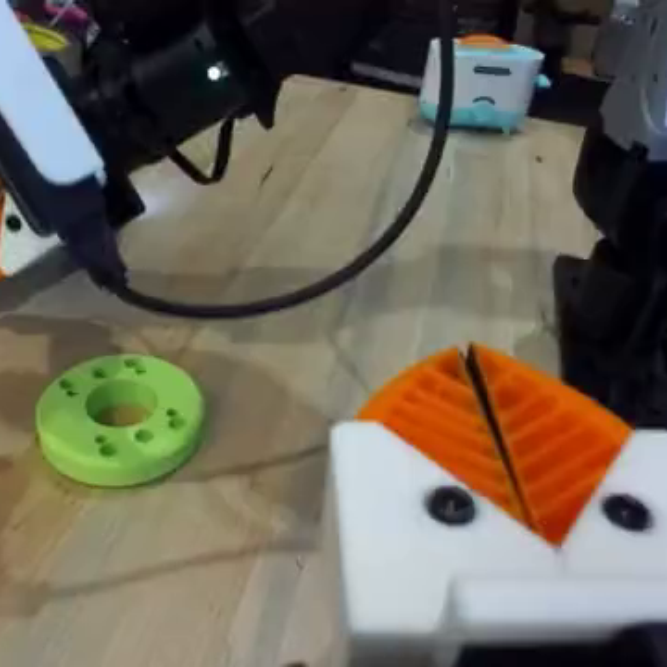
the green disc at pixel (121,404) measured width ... 0.086 m.
